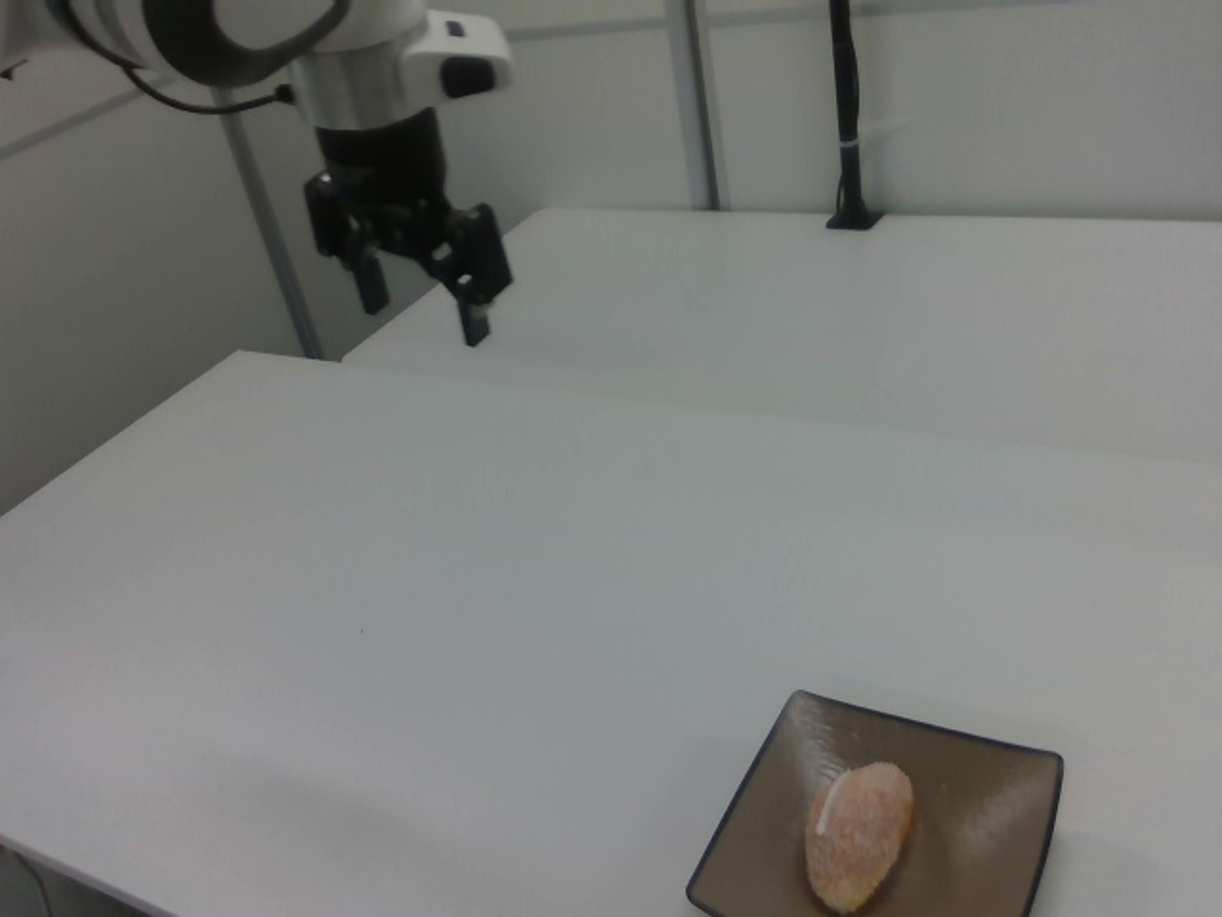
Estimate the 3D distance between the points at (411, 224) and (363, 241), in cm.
4.7
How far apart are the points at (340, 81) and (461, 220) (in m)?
0.110
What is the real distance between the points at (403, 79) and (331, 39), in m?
0.047
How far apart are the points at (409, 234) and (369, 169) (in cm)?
5.7
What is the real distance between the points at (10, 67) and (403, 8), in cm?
21.2
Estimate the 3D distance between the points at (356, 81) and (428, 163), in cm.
7.5
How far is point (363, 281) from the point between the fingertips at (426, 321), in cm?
5.2
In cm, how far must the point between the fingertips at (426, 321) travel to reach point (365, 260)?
6.0
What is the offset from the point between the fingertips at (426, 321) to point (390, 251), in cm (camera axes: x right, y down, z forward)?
-1.7, -4.2, -4.7
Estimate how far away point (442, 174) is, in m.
0.740
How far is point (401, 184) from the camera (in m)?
0.718
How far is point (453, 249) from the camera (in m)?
0.780
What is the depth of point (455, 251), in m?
0.770
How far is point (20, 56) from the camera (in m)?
0.618
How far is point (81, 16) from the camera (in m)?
0.599
